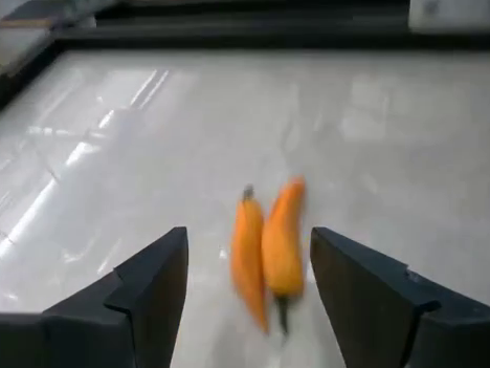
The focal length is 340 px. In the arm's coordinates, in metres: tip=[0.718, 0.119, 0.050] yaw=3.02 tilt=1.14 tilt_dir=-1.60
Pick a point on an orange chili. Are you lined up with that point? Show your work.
Orange chili: at (266, 254)
Spot straight below the gripper: (261, 282)
Gap right in the image ≈ 0.003 m
Gap up in the image ≈ 0.009 m
Image right, in the arm's axes = (cos(yaw), sin(yaw)) = (cos(3.02), sin(3.02)) = (-0.993, 0.121)
Image up, in the arm's axes = (-sin(yaw), cos(yaw)) = (-0.121, -0.993)
Move = gap right × image right + gap up × image up = 0.003 × (-0.993, 0.121) + 0.009 × (-0.121, -0.993) = (-0.004, -0.009) m
Goal = tip + move = (0.718, 0.119) + (-0.004, -0.009) = (0.714, 0.110) m
Length of the move = √((-0.004)² + (-0.009)²) = 0.010 m
Lined up (within 0.02 m)? 0.010 < 0.02, so yes
